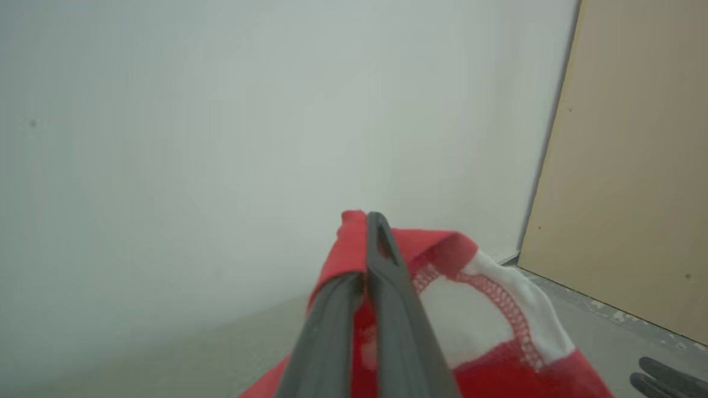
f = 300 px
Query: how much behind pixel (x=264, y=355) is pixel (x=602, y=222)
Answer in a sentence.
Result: Subtracting the depth of pixel (x=264, y=355) from that of pixel (x=602, y=222) gives 615 mm.
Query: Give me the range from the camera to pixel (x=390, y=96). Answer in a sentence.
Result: The camera is separated from pixel (x=390, y=96) by 631 mm.
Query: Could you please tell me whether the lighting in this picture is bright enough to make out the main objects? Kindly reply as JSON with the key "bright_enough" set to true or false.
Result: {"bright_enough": true}
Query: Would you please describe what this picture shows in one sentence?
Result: A dark gripper is in front of a bunched-up red and white cloth on a grey surface, with a pale wall and a tan panel behind it.
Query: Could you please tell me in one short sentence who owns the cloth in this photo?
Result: I'm sorry, but the photo can't show who owns the cloth.
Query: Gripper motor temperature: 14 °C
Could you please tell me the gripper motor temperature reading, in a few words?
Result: It reads 14 °C.
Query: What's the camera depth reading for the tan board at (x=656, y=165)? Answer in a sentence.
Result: The distance between the lens and the tan board at (x=656, y=165) is 807 mm.
